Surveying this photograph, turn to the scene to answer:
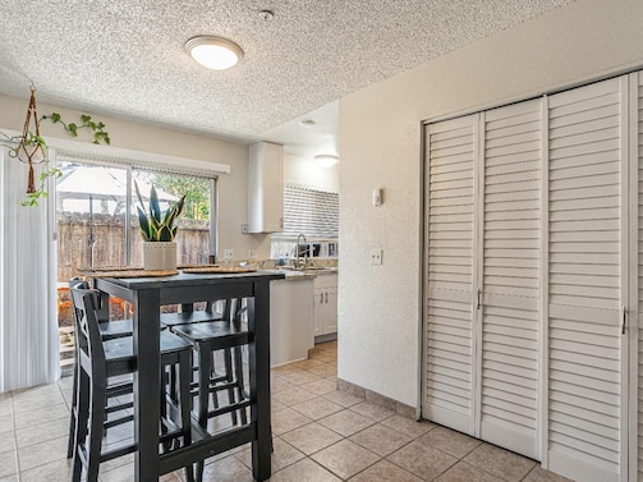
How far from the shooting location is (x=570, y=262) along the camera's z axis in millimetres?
1918

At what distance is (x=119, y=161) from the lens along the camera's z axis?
156 inches

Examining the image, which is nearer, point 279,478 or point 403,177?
point 279,478

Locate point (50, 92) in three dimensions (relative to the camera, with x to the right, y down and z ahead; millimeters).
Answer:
(-2209, -1212, 3220)

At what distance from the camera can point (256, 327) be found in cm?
193

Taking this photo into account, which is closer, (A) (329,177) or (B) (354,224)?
(B) (354,224)

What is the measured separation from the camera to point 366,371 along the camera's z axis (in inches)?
114

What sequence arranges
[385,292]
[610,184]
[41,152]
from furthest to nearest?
[41,152] → [385,292] → [610,184]

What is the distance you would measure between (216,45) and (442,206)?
171cm

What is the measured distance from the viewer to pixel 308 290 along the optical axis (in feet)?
13.5

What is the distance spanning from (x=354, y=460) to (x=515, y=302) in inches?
49.7

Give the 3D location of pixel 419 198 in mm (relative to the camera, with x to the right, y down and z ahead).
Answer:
(671, -286, 2573)

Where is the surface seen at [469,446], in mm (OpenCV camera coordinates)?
(878, 1214, 2219)

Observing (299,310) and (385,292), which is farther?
(299,310)

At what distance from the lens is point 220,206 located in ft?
15.2

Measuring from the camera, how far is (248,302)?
6.43 feet

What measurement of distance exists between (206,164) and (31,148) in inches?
62.9

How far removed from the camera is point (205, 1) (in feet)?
6.46

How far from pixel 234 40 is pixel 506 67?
1.60 meters

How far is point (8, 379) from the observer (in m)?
3.20

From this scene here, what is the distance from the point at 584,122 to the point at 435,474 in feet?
6.40

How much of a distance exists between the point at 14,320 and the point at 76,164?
1.50 metres

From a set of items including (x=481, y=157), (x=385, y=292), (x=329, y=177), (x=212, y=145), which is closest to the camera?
(x=481, y=157)
